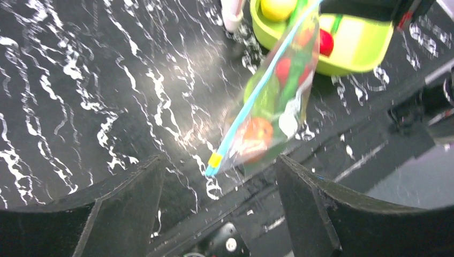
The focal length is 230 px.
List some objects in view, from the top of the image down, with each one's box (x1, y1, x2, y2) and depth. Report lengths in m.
- green plastic bowl: [250, 0, 394, 75]; 0.512 m
- red toy fruit: [320, 29, 334, 57]; 0.447 m

